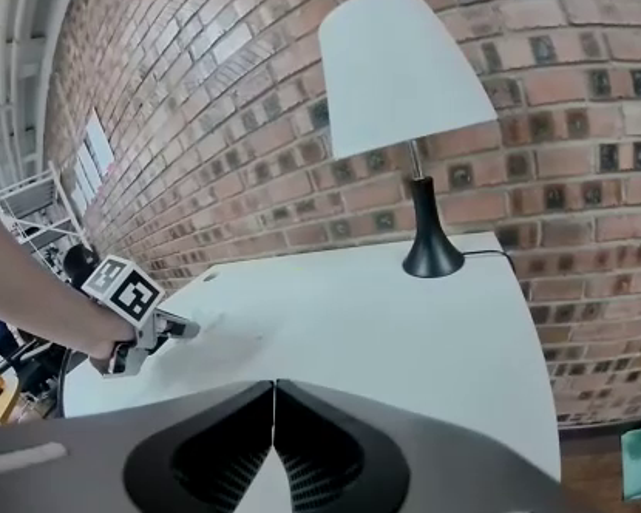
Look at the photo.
Operator: Depth to the point at 267,61, please. Roughly is fine.
Robot: 16in.
Operator: Looking at this photo, what's the depth of the point at 342,280? Roughly is fine.
Robot: 16in.
Operator: Is the point at 403,320 at a shallower depth than the point at 107,93? Reply YES or NO.
Robot: YES.
